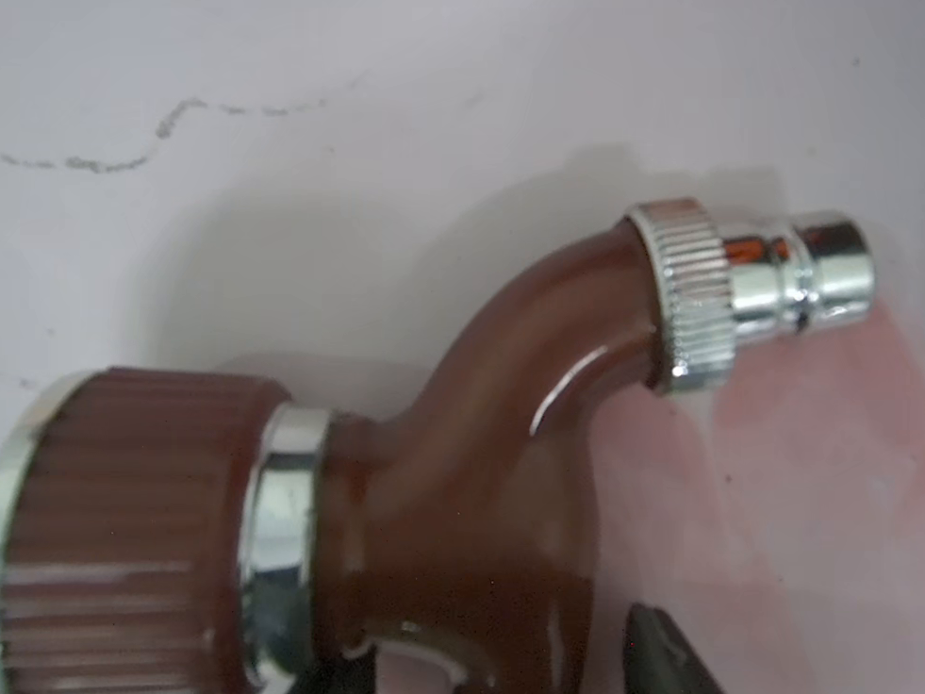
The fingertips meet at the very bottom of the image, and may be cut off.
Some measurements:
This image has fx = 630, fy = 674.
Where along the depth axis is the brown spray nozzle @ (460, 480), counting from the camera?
About 7.6 centimetres.
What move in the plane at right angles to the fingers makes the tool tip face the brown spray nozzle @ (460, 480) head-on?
0.5 centimetres to the left, 3.4 centimetres up.
